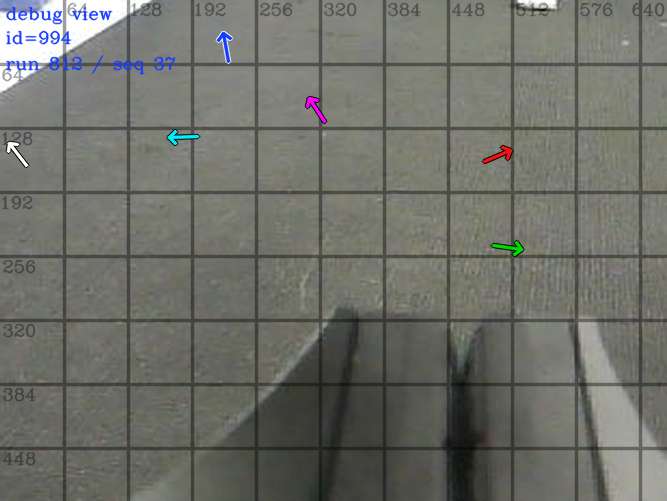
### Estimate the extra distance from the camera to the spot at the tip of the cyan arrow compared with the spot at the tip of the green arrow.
It's 4.6 inches deeper.

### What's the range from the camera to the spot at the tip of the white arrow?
22.2 inches from the camera.

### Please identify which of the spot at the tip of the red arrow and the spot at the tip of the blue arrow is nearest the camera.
The spot at the tip of the red arrow is the nearer one.

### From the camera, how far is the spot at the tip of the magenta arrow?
Roughly 25.0 inches from the viewpoint.

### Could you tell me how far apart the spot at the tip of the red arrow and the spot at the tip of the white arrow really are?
~10.2 inches

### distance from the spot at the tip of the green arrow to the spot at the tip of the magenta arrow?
Straight line: 8.7 inches.

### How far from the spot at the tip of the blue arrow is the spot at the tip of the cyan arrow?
It's about 8.3 inches.

